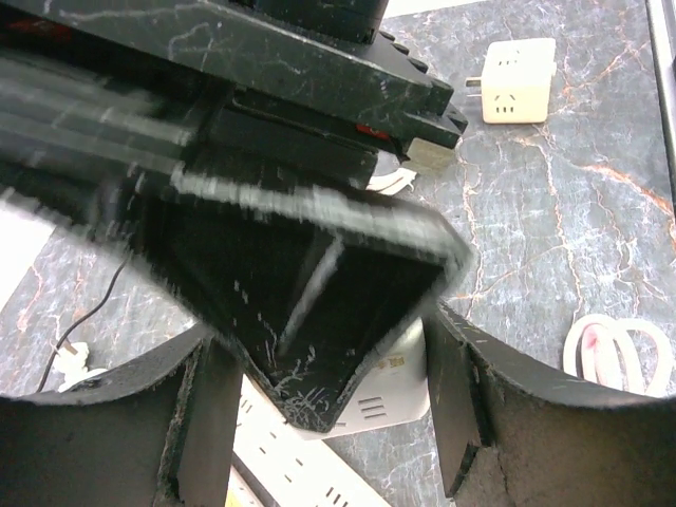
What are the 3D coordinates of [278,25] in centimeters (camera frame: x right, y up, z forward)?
(-1.0, 3.6, 6.5)

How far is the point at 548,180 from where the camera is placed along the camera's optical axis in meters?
0.359

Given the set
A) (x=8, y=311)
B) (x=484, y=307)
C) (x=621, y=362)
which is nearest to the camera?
(x=621, y=362)

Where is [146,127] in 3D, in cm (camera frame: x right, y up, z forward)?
(-2.9, 1.9, 6.0)

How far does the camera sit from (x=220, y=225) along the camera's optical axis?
0.072 m

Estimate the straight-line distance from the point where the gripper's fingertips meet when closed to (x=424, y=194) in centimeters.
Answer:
26.8

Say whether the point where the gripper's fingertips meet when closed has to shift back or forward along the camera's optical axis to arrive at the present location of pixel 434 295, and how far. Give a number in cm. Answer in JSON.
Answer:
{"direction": "back", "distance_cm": 6.9}

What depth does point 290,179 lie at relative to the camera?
2.96 inches

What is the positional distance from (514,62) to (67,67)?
38.7cm

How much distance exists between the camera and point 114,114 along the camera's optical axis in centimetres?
5.9

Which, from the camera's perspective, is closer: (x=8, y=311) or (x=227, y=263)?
(x=227, y=263)

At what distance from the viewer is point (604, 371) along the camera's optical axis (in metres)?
0.273

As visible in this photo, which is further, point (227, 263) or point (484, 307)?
point (484, 307)

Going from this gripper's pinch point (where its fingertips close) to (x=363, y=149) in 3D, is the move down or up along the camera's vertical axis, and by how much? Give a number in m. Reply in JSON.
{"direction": "up", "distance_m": 0.040}

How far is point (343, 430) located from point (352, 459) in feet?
0.634

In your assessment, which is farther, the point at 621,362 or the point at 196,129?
the point at 621,362

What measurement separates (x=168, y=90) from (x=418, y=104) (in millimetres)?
44

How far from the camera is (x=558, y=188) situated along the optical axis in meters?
0.352

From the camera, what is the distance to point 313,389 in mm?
100

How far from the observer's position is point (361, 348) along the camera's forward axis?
0.303 feet

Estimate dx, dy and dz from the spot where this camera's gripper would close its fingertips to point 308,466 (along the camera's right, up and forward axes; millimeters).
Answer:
(-22, -122, 125)

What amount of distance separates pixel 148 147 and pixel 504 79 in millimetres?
376

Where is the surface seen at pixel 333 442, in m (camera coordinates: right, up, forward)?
(-0.008, -0.138, 0.305)

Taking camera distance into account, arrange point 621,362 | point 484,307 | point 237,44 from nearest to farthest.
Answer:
1. point 237,44
2. point 621,362
3. point 484,307

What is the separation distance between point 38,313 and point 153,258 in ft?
1.751

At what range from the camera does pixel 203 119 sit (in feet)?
0.227

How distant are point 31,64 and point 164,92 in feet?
0.060
